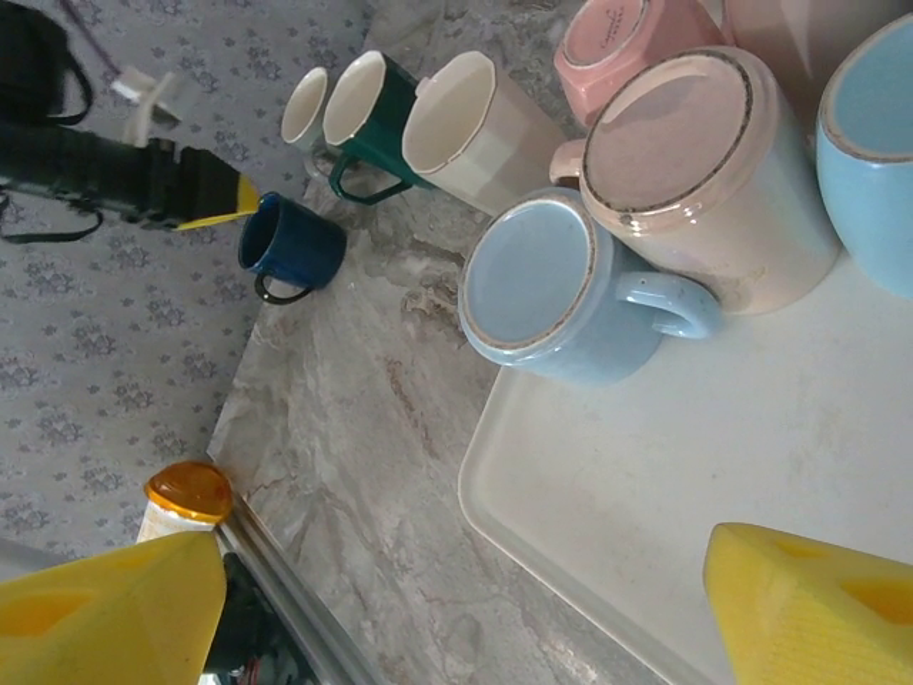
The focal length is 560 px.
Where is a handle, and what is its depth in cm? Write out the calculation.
Location: (689, 313)
Edge pixels: (617, 294), (720, 314)
Span in pixels = sqrt((720 - 617)**2 + (314 - 294)**2) = 105 px
Actual span ~ 5.3 cm
Depth = focal length * actual span / span in pixels = 560 * 5.3 / 105 = 28.3 cm
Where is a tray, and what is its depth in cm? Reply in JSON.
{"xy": [775, 424], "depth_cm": 27.4}
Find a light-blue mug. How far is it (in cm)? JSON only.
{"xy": [866, 103], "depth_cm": 18.8}
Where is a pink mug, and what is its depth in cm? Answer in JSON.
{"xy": [616, 36], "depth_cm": 26.8}
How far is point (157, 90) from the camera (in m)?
0.449
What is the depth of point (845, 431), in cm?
25.2
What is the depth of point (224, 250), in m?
0.744
